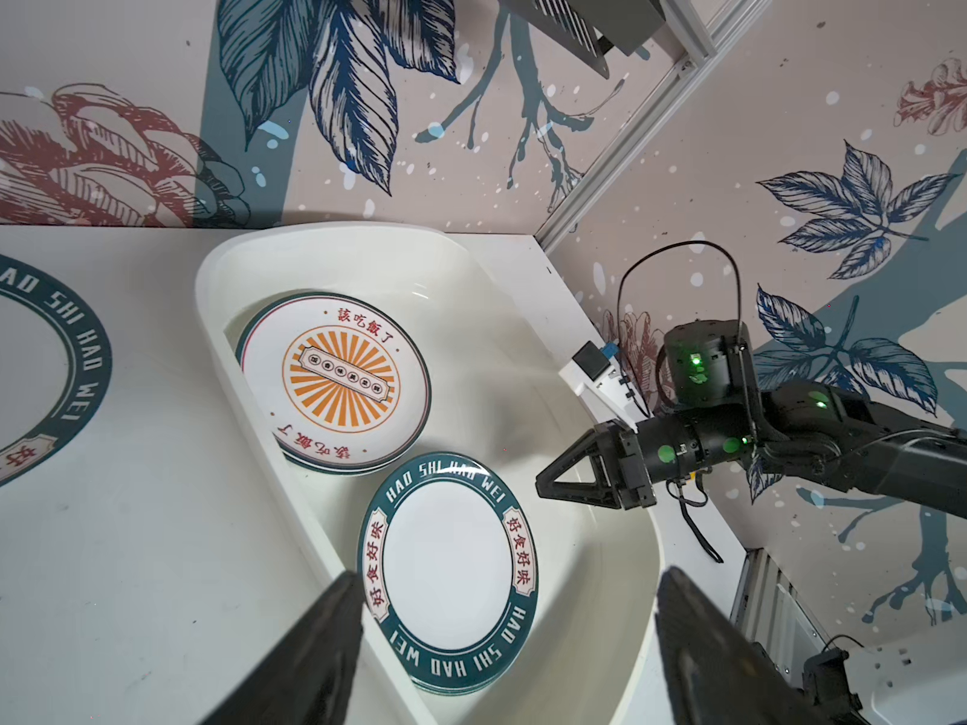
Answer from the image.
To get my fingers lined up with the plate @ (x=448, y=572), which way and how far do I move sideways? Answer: Left 0.056 m
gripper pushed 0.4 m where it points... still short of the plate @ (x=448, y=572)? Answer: No
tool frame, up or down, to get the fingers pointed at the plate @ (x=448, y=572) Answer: Down
